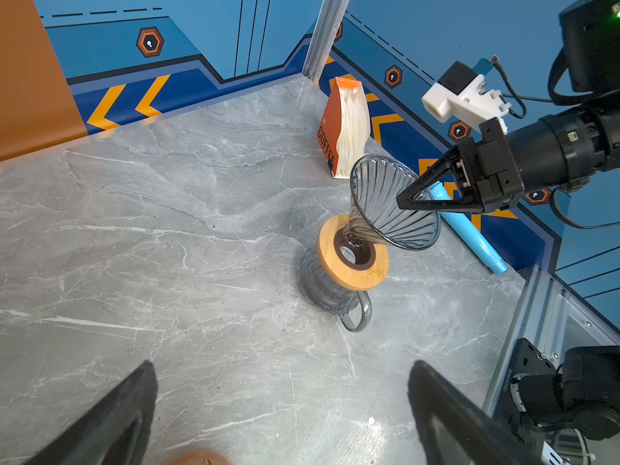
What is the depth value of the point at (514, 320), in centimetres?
In this image, the depth of the point at (514, 320) is roughly 54.5 cm.
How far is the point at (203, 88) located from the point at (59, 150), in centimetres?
Taking depth into account, the point at (203, 88) and the point at (59, 150) are 29.2 cm apart.
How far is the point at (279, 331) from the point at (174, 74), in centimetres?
The straight-line distance between the point at (279, 331) and the point at (174, 74) is 47.9 cm.
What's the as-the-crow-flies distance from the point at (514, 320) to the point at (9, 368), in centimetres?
distance from the point at (514, 320) to the point at (9, 368) is roughly 76.6 cm
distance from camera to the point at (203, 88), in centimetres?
The camera is separated from the point at (203, 88) by 54.3 cm.
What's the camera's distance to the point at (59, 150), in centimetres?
The distance between the lens and the point at (59, 150) is 37.2 cm.
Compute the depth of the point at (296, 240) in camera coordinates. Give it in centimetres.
The estimated depth of the point at (296, 240) from the camera is 45.3 cm.
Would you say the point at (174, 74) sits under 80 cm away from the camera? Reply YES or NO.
YES
